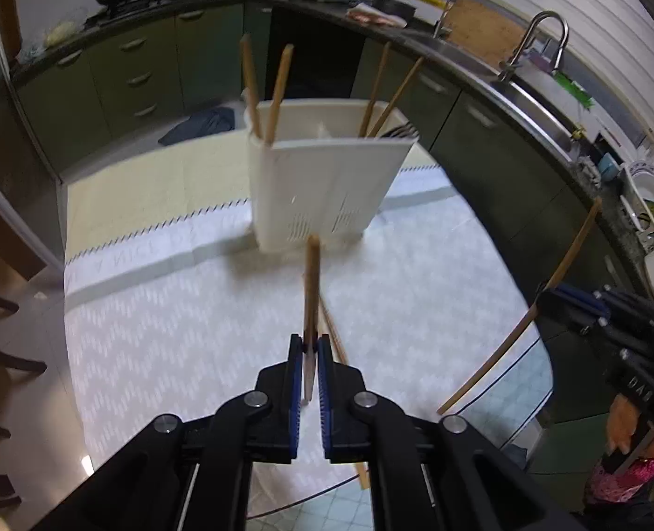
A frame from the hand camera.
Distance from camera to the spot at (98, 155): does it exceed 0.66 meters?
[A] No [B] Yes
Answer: [B]
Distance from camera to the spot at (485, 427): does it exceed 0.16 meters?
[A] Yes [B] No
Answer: [A]
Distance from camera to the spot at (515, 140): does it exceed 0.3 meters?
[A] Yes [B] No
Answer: [A]
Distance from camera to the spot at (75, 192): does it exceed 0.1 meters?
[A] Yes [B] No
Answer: [A]
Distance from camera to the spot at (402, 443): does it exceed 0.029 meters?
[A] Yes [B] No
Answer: [A]
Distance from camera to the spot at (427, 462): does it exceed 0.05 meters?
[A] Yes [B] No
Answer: [A]
